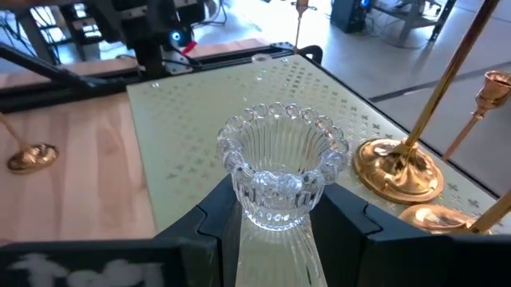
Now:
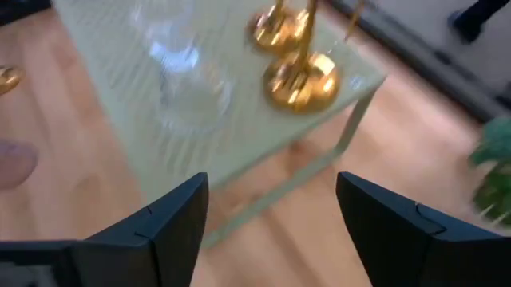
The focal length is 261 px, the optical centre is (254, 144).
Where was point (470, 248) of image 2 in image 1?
on the gripper
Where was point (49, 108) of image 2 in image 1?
[72, 197]
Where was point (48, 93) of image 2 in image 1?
[77, 180]
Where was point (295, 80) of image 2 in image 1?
hidden
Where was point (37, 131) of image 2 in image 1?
[46, 225]
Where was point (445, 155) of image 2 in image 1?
out of view
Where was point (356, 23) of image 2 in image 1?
hidden
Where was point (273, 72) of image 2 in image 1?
hidden
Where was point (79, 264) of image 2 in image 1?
on the gripper
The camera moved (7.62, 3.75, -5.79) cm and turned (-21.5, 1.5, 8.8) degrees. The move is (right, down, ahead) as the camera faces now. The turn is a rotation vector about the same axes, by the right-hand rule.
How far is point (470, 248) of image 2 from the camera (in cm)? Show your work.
Same point in image 1: it moves with the camera, so can't triangulate
Estimated depth ≈ 5.2 cm
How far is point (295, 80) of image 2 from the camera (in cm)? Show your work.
Same point in image 1: hidden, so can't triangulate
Estimated depth ≈ 21.6 cm
